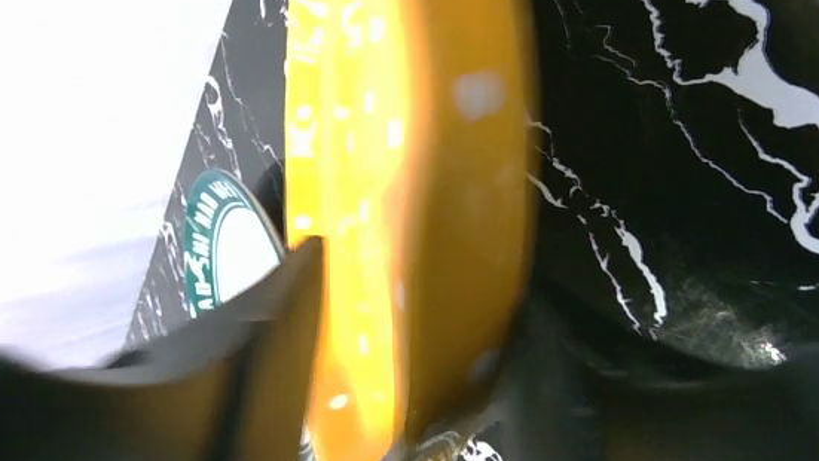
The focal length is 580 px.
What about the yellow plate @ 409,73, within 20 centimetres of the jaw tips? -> Yep.
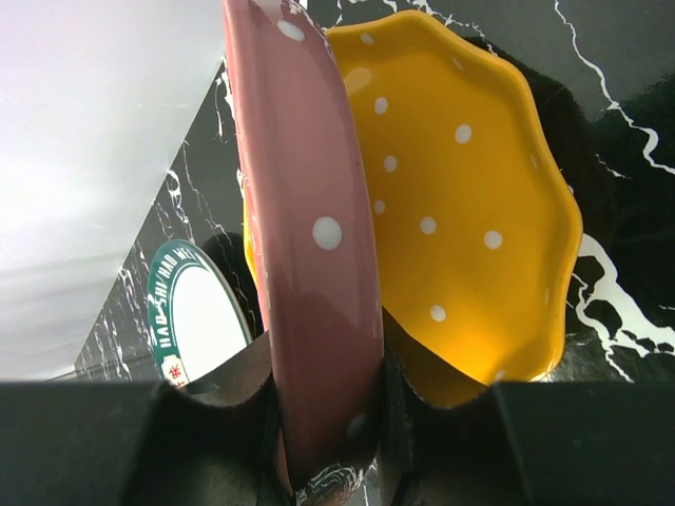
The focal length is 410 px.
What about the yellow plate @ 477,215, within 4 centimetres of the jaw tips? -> Nope.
